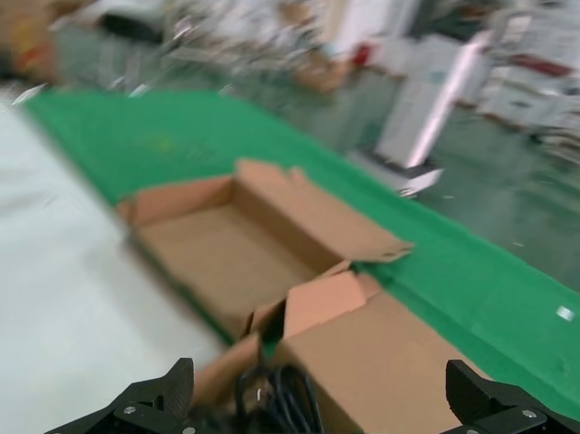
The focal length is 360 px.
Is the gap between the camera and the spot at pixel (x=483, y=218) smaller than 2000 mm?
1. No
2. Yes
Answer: 1. No
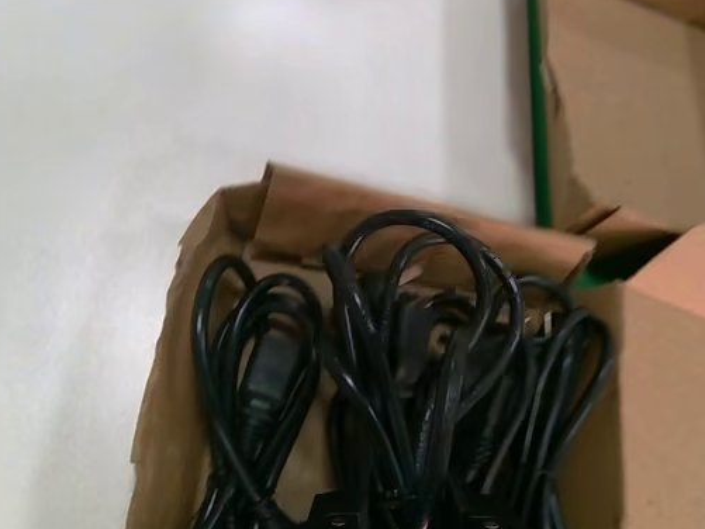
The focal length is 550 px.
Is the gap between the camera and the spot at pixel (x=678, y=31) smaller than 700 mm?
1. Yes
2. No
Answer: 1. Yes
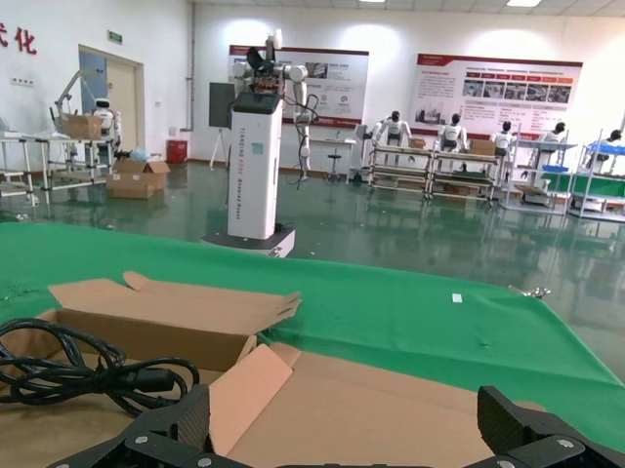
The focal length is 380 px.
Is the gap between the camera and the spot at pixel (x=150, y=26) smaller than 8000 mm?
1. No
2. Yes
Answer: 2. Yes
